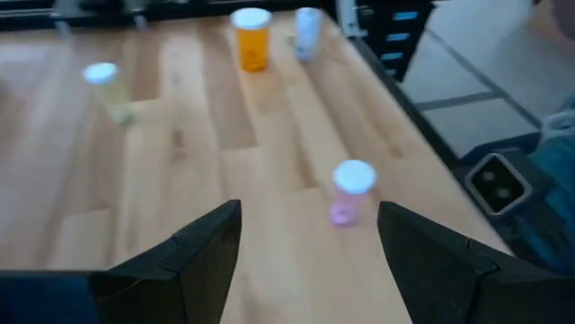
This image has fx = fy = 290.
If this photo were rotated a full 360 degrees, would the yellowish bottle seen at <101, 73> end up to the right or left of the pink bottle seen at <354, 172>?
left

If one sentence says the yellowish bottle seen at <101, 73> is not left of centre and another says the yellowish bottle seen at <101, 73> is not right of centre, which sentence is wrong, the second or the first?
the first

